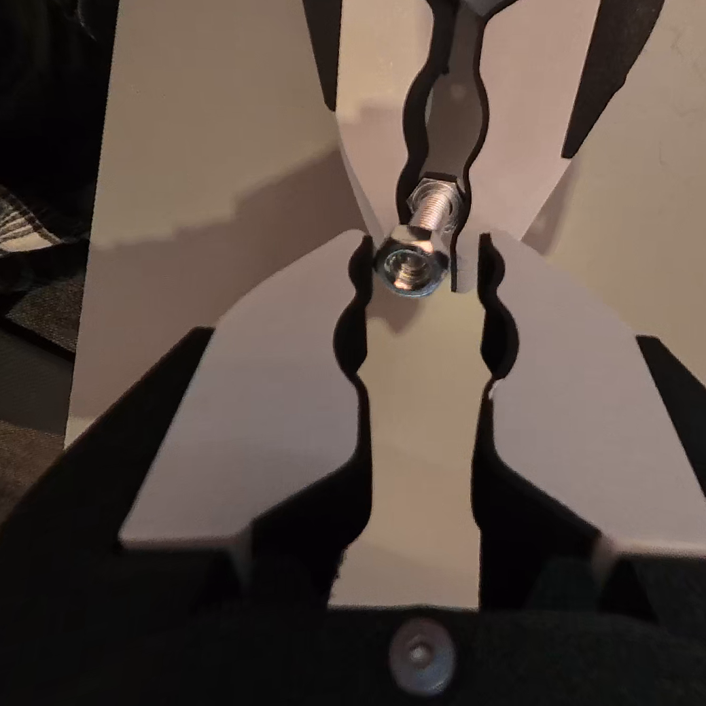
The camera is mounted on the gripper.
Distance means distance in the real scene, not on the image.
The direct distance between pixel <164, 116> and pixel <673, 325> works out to 31.4 cm.
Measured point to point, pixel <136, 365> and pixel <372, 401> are 16.1 cm apart.
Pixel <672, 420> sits 7.5 cm from the camera.
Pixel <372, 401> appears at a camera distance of 36.6 cm.
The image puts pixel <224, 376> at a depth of 8.9 cm.
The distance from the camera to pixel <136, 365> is 39.7 cm.
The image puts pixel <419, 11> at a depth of 13.0 cm.
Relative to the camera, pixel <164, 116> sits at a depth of 31.1 cm.
